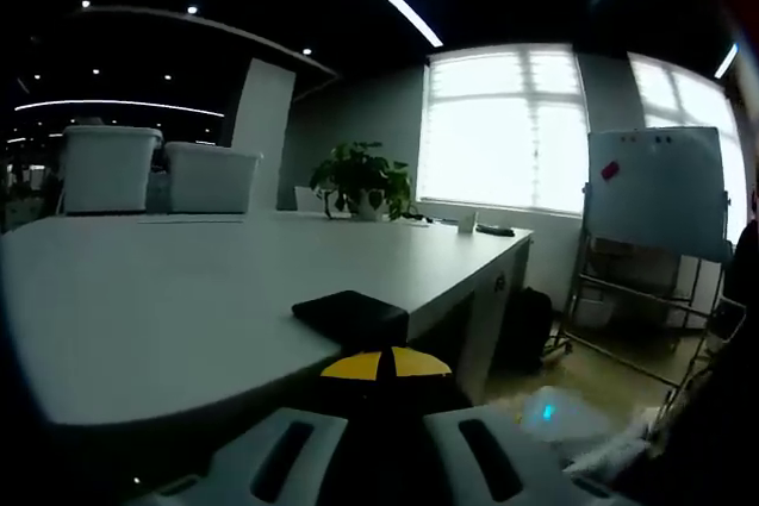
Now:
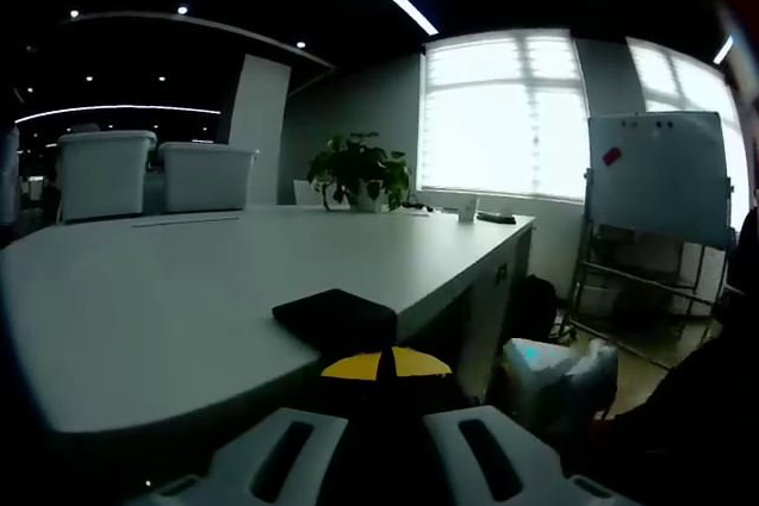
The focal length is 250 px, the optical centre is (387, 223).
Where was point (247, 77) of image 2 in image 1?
[252, 81]
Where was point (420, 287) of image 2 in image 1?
[425, 292]
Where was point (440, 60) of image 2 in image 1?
[443, 72]
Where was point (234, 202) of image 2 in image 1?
[236, 206]
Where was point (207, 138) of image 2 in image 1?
[210, 140]
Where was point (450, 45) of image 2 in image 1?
[455, 58]
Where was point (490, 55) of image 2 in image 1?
[493, 68]
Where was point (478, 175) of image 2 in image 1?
[478, 188]
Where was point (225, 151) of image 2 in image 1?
[230, 154]
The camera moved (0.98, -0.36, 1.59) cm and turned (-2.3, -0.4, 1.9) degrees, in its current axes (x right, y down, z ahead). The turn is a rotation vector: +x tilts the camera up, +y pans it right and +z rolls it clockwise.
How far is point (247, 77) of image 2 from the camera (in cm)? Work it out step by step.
Same point in image 1: (252, 81)
Lens distortion: too large to triangulate
Estimated depth ≈ 265.6 cm
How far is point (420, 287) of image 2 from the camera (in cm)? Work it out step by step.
Same point in image 1: (425, 292)
Lens distortion: small
With the camera's turn undone = (425, 292) rotated by (2.3, 0.4, -1.9) degrees = (428, 280)
Disparity in x = 428 - 420 = 8 px, too small to triangulate
Estimated depth ≈ 19.4 cm
